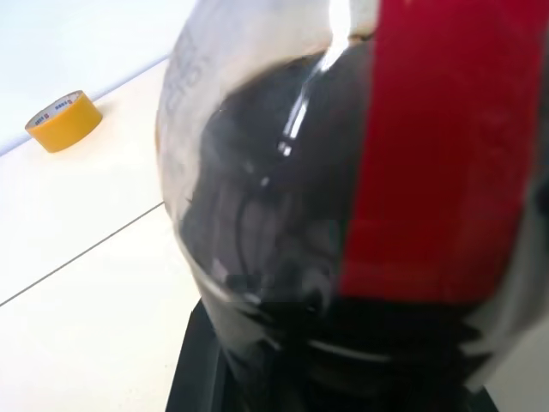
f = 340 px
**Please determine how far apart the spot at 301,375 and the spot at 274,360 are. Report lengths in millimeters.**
10 mm

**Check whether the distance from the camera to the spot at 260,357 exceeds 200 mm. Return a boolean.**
false

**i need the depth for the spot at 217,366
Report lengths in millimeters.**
77 mm

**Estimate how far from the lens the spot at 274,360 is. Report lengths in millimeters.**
75 mm

